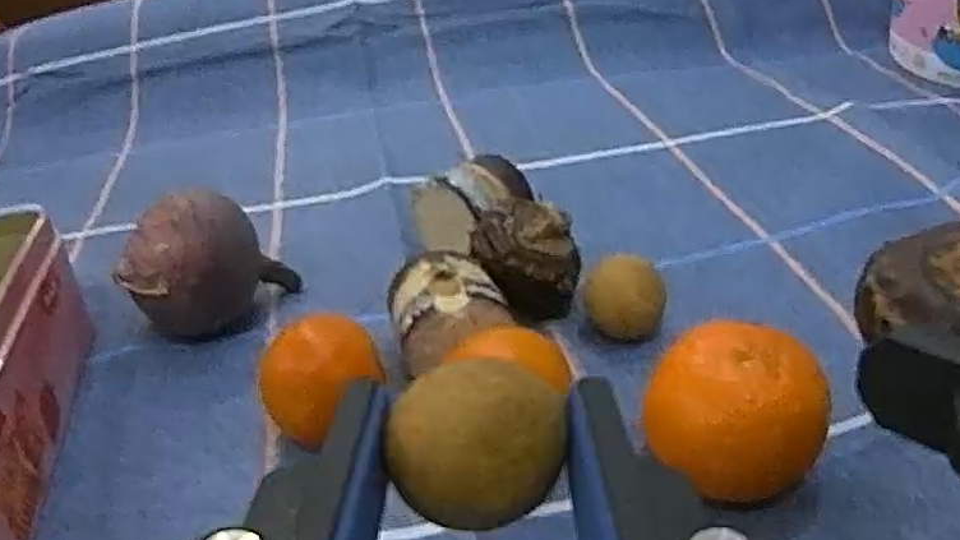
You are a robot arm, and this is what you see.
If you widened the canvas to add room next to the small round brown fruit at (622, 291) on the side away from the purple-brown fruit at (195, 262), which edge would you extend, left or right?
right

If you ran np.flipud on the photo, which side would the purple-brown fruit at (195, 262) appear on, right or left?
left

